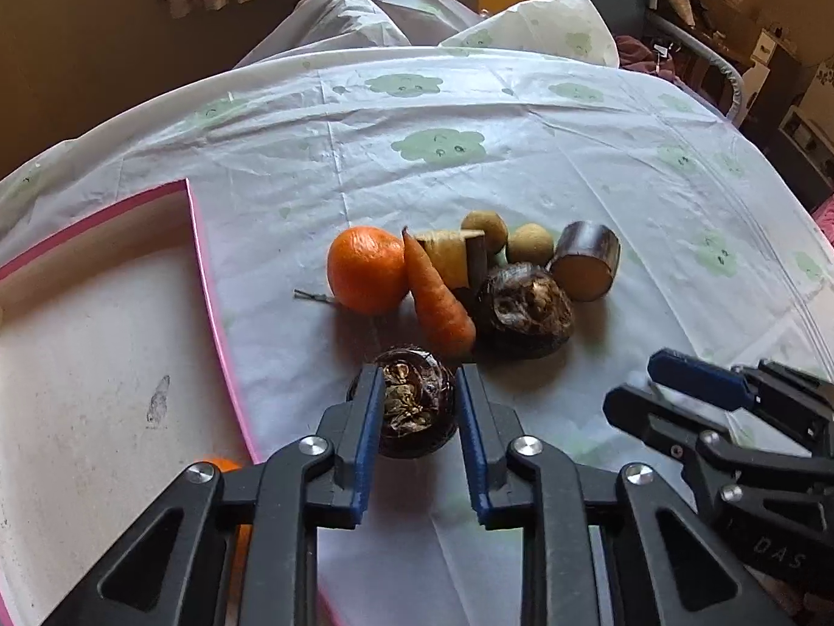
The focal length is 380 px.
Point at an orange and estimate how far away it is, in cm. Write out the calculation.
Location: (364, 263)
Opposite edges: (361, 226), (371, 314)
Size in the image = sqrt((371 - 361)^2 + (314 - 226)^2) = 89 px
Actual size: about 3.9 cm
Distance = focal length * actual size / size in the image = 380 * 3.9 / 89 = 16.7 cm
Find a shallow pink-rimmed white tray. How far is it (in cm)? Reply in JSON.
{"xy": [117, 345], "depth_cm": 14.2}
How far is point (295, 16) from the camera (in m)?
0.498
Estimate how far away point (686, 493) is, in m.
0.122
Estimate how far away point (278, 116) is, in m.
0.255
